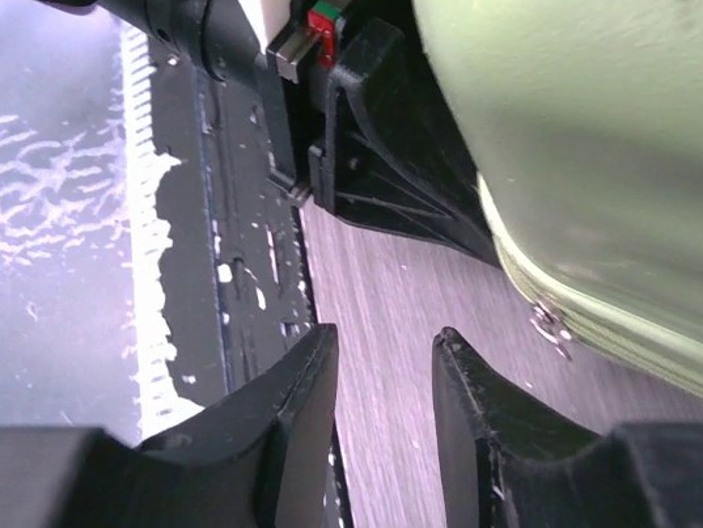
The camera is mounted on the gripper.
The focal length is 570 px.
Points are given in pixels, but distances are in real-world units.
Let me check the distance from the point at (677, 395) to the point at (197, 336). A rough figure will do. approximately 273 mm
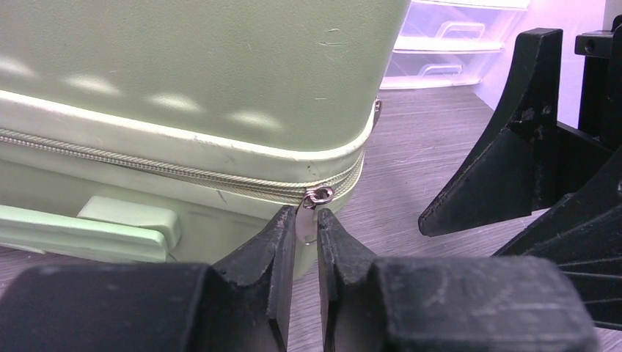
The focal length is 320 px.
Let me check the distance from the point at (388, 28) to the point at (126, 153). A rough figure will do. approximately 114 mm
